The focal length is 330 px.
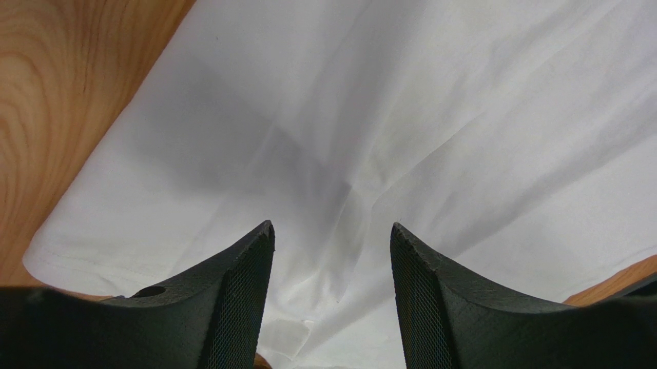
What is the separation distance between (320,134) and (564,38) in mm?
117

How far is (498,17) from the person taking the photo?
139mm

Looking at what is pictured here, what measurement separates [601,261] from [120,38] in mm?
321

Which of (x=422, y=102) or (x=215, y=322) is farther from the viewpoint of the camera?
(x=422, y=102)

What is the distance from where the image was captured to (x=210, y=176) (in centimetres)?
16.4

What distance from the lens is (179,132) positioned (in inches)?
5.91

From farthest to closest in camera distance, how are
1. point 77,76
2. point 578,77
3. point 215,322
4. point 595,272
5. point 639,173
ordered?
point 595,272 → point 639,173 → point 578,77 → point 77,76 → point 215,322

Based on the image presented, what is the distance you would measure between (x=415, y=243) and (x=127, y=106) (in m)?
0.131

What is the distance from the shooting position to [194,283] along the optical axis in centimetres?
8.1

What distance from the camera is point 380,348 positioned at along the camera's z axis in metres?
0.268

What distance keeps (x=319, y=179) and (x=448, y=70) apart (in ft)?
0.262

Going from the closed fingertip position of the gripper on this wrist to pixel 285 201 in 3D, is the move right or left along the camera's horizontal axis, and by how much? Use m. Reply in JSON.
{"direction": "left", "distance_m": 0.025}

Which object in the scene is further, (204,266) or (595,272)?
(595,272)

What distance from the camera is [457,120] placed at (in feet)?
0.536

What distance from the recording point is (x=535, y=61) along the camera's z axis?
0.152 metres

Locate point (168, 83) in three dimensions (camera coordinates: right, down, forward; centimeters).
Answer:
(-6.9, -4.4, 13.8)

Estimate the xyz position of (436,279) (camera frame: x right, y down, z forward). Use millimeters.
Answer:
(26, 23, 85)

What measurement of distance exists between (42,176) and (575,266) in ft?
1.084

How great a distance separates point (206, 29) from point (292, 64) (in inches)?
1.41

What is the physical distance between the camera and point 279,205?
179mm

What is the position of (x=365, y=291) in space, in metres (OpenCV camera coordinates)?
(0.022, 0.070, 0.226)

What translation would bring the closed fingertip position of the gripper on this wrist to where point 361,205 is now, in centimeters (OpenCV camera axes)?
(1.6, -0.9, 3.6)

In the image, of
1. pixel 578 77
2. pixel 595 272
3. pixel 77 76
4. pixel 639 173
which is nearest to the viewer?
pixel 77 76

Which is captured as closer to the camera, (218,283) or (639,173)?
(218,283)

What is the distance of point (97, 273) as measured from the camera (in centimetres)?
18.9

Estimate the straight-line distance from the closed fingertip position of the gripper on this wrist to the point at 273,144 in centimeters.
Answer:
4.9

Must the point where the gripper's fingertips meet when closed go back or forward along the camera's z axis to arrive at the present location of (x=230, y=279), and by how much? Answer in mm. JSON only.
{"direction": "back", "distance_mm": 63}
